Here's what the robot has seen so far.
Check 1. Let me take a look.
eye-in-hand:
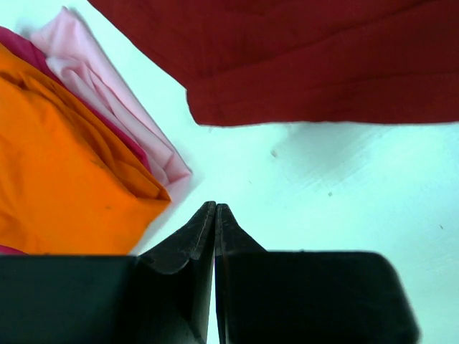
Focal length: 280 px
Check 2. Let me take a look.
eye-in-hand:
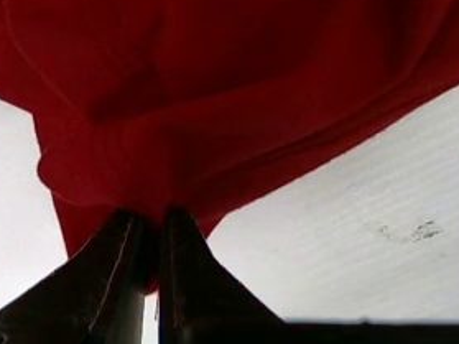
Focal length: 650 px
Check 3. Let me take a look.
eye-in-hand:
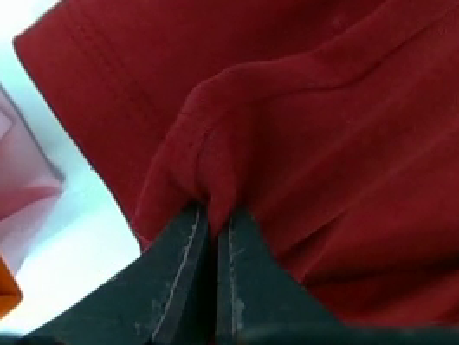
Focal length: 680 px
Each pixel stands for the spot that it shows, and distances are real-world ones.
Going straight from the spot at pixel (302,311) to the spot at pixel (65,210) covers 17cm.
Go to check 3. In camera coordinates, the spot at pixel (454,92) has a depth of 17cm.
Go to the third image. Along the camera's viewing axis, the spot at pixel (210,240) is 14cm out.
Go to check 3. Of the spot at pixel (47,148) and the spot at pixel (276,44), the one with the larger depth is the spot at pixel (47,148).
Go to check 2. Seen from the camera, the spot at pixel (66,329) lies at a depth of 8cm.
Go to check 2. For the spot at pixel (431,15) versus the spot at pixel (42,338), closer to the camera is the spot at pixel (42,338).
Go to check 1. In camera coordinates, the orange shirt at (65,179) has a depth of 26cm.
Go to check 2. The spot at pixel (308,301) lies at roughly 22cm from the camera.
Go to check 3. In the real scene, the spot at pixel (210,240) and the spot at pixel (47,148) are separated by 11cm, point to point.
